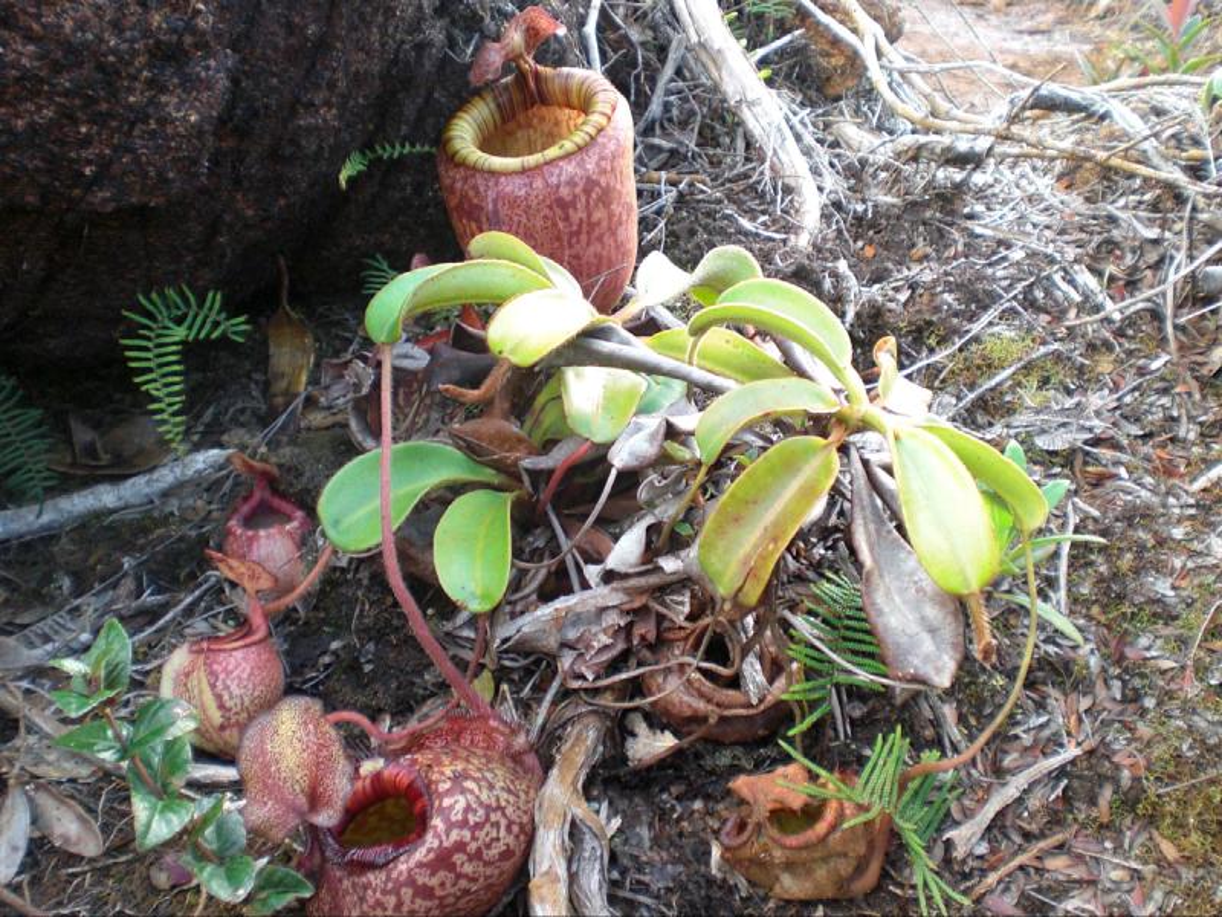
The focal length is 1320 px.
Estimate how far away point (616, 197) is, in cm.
126.9
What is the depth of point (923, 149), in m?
1.587
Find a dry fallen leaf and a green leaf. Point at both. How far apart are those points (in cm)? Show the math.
Dry fallen leaf: pixel (901, 595), depth ≈ 98.8 cm
Green leaf: pixel (407, 489), depth ≈ 114.8 cm
Offset across the image ≈ 40.3 cm
Depth offset = 114.8 − 98.8 = 16.0 cm
Total distance = √(offset across the image² + depth offset²) = √(40.3² + 16.0²) = 43.4 cm
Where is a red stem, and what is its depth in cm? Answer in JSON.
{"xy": [396, 570], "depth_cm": 103.0}
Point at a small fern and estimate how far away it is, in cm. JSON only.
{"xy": [167, 347], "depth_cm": 123.4}
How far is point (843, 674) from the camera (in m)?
1.054
